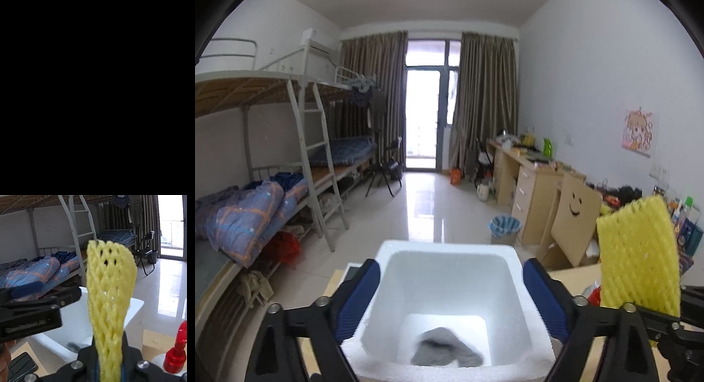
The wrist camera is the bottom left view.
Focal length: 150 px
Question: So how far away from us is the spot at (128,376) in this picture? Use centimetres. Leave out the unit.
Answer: 6.4

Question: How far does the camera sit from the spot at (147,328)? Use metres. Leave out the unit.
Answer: 1.444

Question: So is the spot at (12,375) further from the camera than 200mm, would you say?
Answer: Yes

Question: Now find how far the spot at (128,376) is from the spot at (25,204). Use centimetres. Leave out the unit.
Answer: 232.0

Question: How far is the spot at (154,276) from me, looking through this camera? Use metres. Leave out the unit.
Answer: 2.522

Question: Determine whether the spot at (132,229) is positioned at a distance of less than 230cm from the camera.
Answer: No

